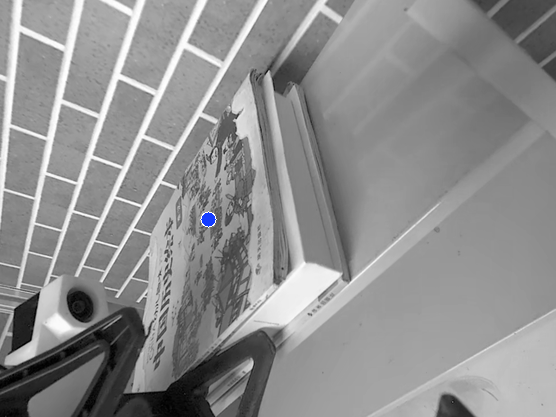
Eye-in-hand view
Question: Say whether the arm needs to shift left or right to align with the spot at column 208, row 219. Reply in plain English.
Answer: Relative to the gripper, the spot at column 208, row 219 is on the left.

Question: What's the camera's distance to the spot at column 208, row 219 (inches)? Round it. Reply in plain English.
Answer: The spot at column 208, row 219 lies at roughly 12 inches from the camera.

